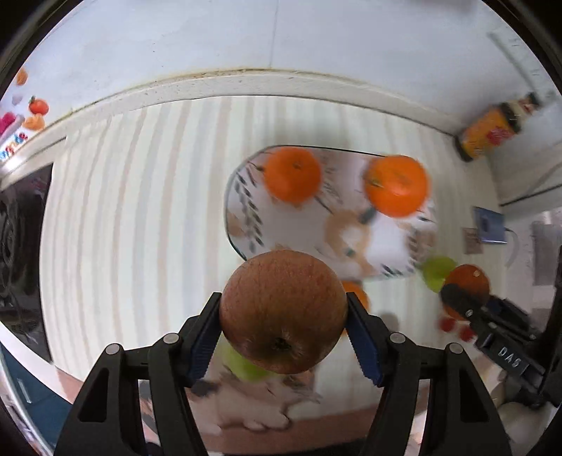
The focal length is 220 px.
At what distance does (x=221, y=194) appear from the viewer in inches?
9.98

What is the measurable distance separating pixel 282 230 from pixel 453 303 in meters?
0.19

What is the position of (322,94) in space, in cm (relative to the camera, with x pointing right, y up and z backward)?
(6.2, 22.5, -27.9)

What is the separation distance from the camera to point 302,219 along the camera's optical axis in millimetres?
252

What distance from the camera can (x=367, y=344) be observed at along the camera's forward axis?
0.07m

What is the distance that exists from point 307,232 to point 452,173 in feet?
1.07

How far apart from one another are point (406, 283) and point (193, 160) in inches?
13.30

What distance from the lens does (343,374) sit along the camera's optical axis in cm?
23.8

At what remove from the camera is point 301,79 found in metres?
0.25

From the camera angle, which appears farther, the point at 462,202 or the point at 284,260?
the point at 462,202

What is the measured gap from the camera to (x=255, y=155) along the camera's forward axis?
0.24 meters

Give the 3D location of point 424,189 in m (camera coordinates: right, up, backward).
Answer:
(0.165, 0.056, -0.206)

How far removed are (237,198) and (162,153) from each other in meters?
0.14

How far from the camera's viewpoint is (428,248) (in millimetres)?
245

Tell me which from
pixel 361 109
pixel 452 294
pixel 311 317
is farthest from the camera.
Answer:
pixel 361 109

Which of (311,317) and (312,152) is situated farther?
(312,152)

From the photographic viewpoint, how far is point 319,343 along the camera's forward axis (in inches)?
3.03
